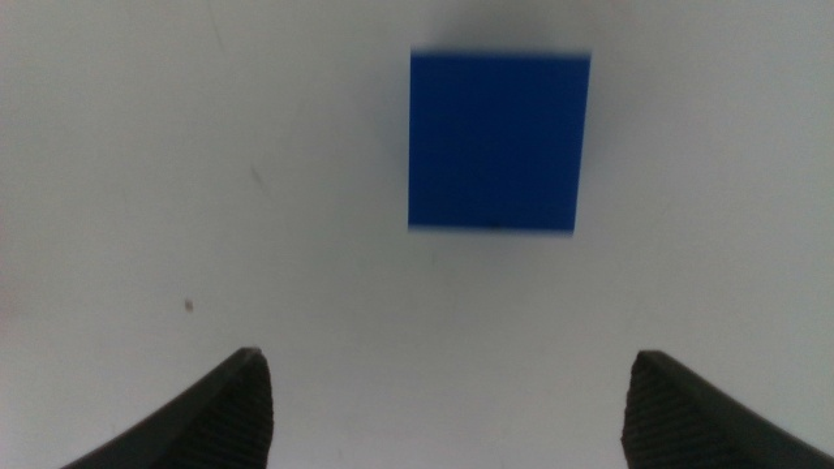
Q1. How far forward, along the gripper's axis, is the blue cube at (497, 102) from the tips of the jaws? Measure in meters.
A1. 0.070 m more.

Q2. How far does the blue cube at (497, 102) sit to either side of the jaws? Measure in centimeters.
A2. Probably 1.7 cm to the right.

